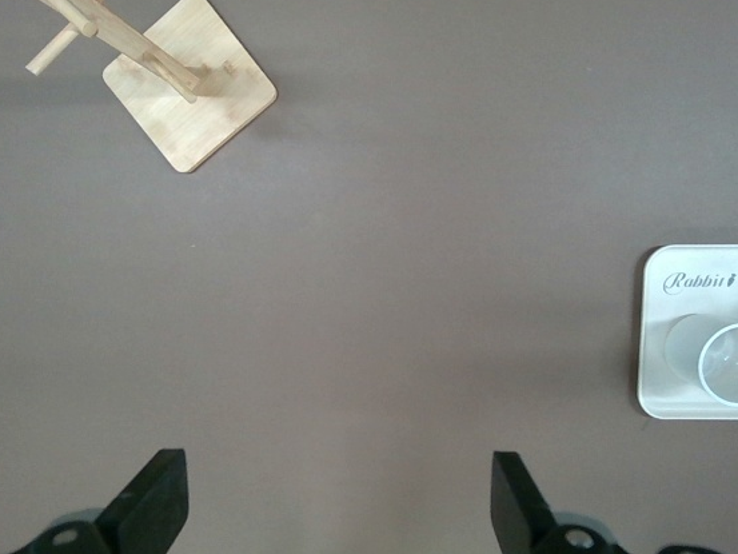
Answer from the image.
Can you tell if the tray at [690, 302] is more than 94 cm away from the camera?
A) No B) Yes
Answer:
A
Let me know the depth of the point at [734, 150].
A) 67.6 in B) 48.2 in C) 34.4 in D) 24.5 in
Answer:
D
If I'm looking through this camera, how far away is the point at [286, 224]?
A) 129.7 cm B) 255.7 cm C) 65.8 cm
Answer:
C
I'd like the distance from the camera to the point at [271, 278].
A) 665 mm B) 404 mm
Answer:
A
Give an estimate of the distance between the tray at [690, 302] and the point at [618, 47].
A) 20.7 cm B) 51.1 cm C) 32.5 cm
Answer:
C
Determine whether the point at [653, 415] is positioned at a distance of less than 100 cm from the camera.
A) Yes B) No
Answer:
A
